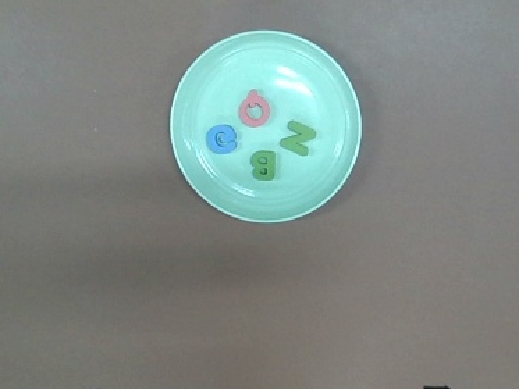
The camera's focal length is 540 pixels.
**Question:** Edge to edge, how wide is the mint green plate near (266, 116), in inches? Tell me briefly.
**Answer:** In reality, the mint green plate near (266, 116) is 7.8 in wide.

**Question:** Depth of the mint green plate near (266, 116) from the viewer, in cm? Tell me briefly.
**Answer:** In camera coordinates, the mint green plate near (266, 116) has a depth of 57.5 cm.

